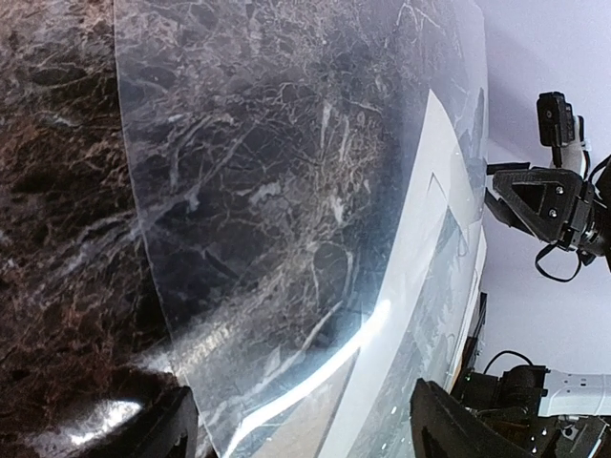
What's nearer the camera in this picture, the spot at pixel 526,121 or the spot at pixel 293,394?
the spot at pixel 293,394
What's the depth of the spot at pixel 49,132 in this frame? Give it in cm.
6.1 centimetres
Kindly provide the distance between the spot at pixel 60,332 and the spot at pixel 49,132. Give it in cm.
5.0 centimetres
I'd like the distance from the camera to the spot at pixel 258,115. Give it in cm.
11.2 centimetres
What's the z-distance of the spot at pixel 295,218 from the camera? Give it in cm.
13.1 centimetres
